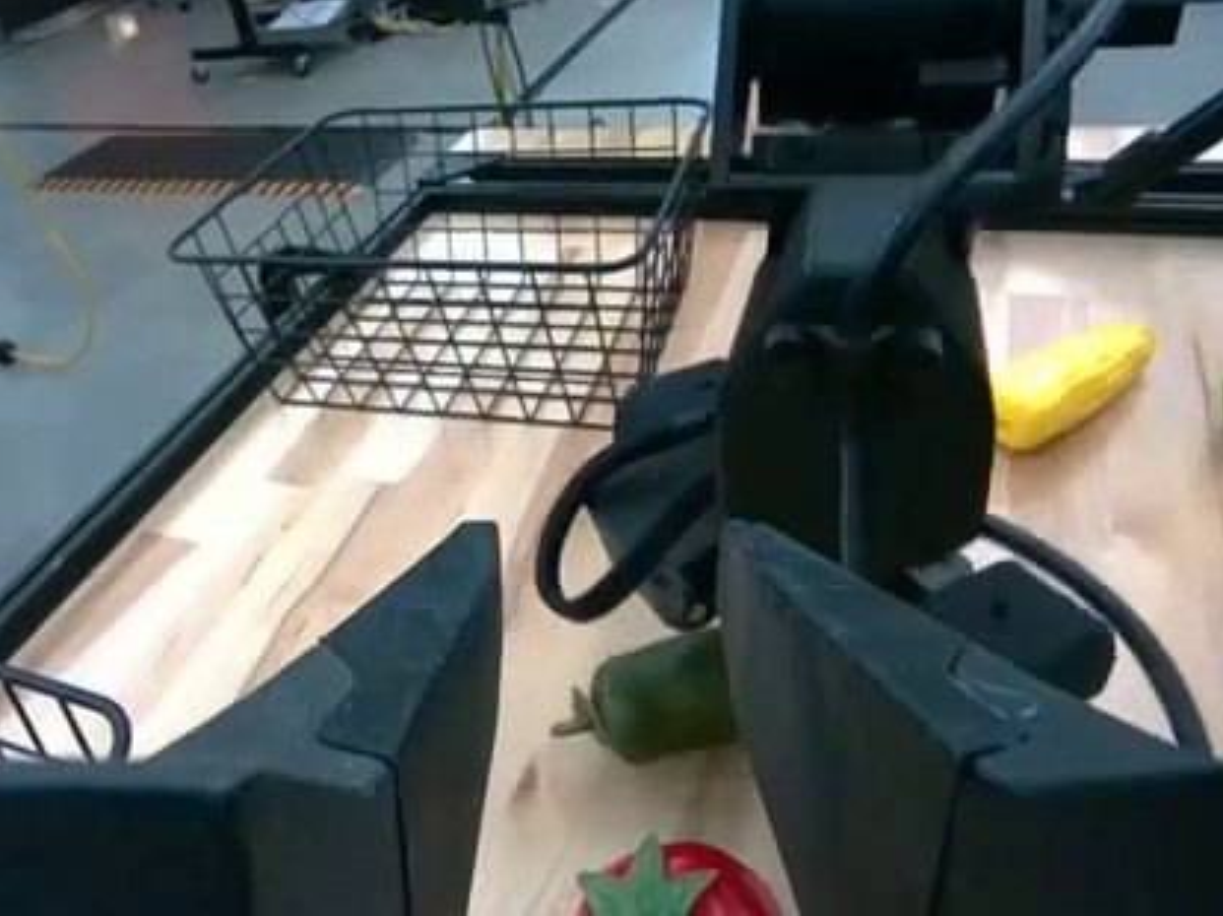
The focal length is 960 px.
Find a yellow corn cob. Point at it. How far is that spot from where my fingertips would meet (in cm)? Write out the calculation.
Where the fingertips would meet: at (614, 560), depth: about 11.0 cm
Yellow corn cob: at (1064, 379), depth: about 46.8 cm
Ahead = object depth - fingertip depth = 46.8 - 11.0 = 35.8 cm
Right of the fingertips: about 25.5 cm
Down from the fingertips: about -2.6 cm
Total distance = sqrt(ahead^2 + right^2 + down^2) = sqrt(35.8^2 + 25.5^2 + (-2.6)^2) = 44.0 cm
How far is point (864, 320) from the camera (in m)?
0.193
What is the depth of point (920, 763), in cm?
6.2
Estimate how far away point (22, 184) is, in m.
3.576
